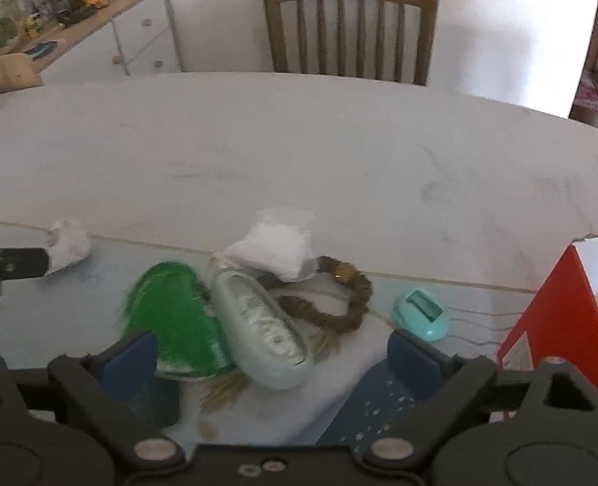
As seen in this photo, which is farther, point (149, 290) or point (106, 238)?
point (106, 238)

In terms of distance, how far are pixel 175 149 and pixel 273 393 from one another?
27.5cm

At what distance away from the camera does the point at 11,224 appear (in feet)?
1.11

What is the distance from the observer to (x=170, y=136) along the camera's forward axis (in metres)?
0.41

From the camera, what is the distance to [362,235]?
308mm

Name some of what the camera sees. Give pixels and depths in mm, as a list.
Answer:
- pale mint slipper-shaped case (267, 331): 221 mm
- green fuzzy heart (175, 319): 214 mm
- brown braided wreath (338, 298): 267 mm
- tooth (70, 244): 285 mm
- small teal clip (420, 314): 237 mm
- red box (563, 319): 155 mm

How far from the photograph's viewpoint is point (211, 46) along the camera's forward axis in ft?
3.69

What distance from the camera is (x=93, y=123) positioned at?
0.45 metres

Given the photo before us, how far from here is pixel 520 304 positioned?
25.8cm

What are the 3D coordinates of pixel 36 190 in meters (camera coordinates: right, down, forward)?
(-0.287, -0.058, 0.371)

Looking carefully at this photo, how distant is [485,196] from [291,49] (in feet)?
2.85

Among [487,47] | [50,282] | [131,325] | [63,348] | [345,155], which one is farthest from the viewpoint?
[487,47]

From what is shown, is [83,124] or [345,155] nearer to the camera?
[345,155]

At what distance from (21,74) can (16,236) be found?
465 millimetres

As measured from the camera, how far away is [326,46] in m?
1.01

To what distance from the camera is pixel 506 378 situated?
8.2 centimetres

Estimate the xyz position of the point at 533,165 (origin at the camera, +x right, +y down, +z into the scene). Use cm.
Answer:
(24.3, -7.9, 35.9)

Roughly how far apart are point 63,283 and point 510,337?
1.078ft
